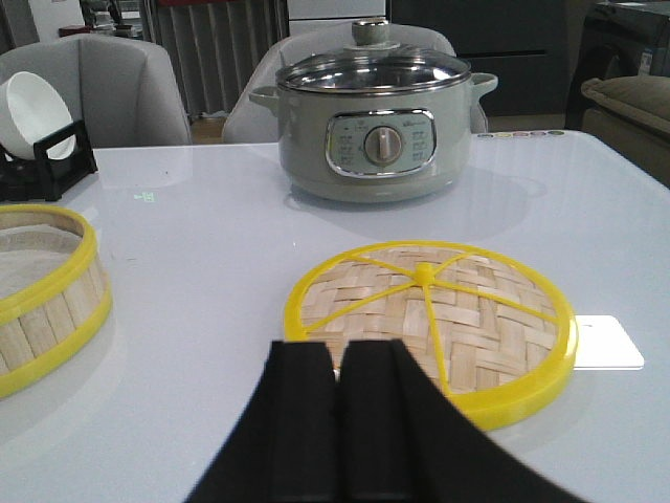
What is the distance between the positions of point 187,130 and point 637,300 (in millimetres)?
781

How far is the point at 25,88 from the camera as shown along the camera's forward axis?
689 millimetres

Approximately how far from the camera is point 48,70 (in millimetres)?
994

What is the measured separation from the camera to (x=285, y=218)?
0.606m

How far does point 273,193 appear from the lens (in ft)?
2.218

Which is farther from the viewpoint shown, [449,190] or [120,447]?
[449,190]

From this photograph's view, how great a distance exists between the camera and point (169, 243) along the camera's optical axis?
562 millimetres

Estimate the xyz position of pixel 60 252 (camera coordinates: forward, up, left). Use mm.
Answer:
(488, -12, 255)

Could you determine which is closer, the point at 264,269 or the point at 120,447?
the point at 120,447

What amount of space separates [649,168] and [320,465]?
1466 millimetres

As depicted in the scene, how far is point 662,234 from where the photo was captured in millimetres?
531

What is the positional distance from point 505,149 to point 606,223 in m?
0.264

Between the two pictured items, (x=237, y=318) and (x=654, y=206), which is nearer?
(x=237, y=318)

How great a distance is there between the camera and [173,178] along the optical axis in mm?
740

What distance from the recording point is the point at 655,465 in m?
0.291

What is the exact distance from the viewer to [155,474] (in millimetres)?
302

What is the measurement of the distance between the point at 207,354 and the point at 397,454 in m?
0.333

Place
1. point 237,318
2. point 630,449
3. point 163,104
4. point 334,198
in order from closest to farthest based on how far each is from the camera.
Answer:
point 630,449 → point 237,318 → point 334,198 → point 163,104

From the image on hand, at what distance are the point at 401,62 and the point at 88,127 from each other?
687 millimetres

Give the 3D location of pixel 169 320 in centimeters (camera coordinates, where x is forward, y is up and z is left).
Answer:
(43.6, -6.8, 13.7)

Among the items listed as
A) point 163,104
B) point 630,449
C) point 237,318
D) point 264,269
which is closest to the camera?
point 630,449

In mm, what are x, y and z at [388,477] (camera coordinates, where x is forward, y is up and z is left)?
(78, -36, -9)

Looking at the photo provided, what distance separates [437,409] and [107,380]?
34.5 centimetres
